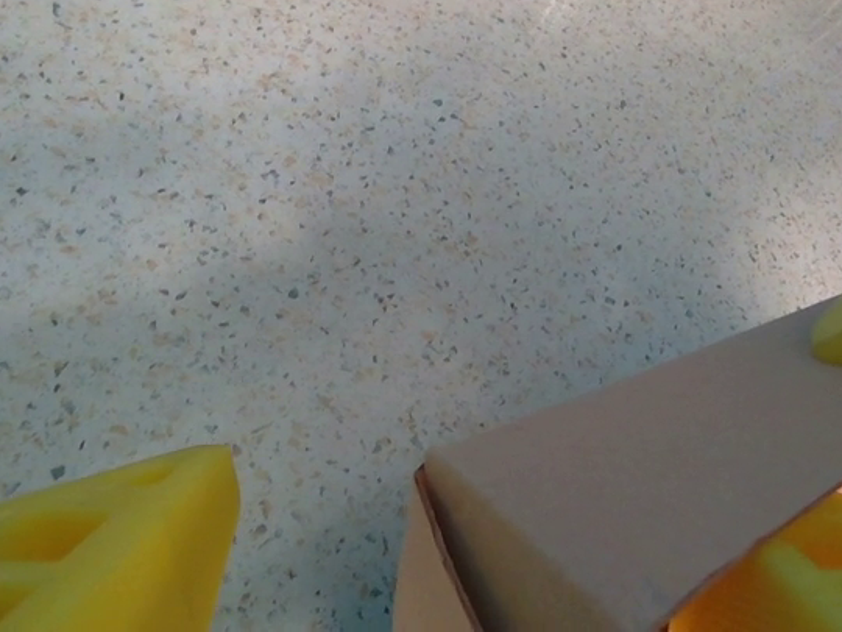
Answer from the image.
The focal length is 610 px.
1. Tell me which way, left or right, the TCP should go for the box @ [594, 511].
Should be right.
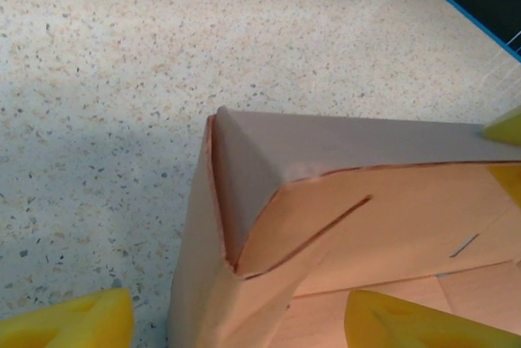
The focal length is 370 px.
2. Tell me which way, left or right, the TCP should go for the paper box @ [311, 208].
Should be right.
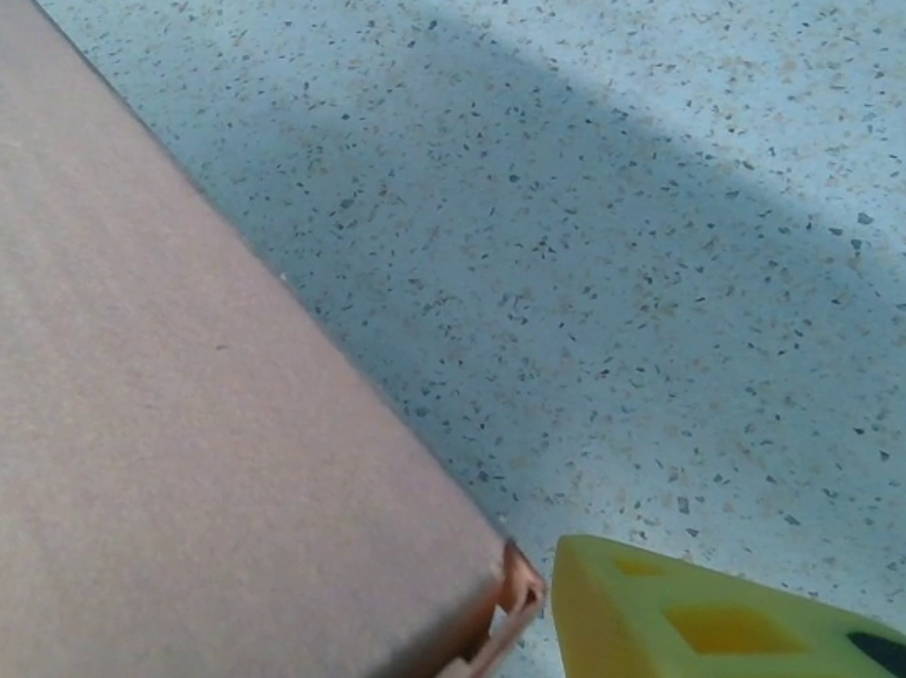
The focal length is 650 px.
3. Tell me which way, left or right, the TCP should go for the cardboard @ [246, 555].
Should be left.
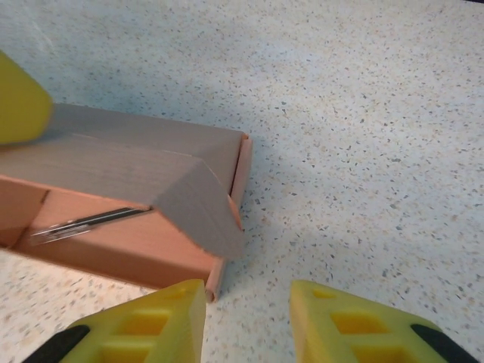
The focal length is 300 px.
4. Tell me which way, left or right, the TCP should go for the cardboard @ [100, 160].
Should be left.
